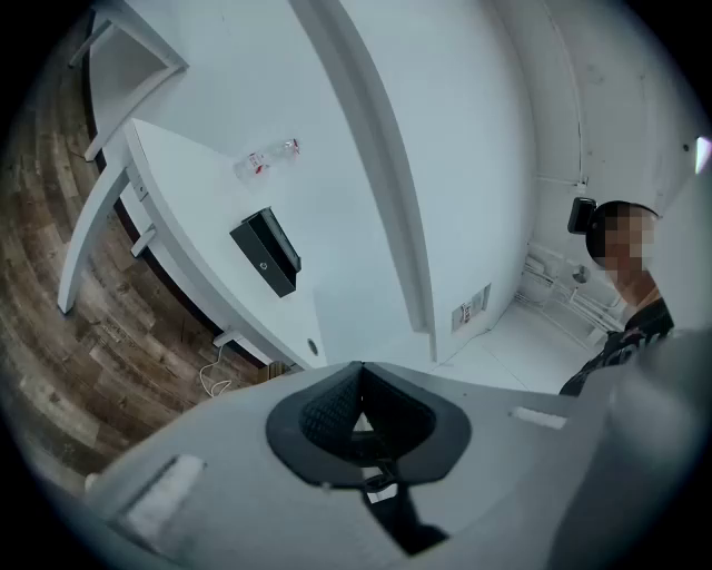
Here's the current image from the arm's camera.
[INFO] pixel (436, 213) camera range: 0.85 metres.
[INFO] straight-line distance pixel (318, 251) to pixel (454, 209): 0.84 metres.
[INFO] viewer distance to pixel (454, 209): 0.89 metres.
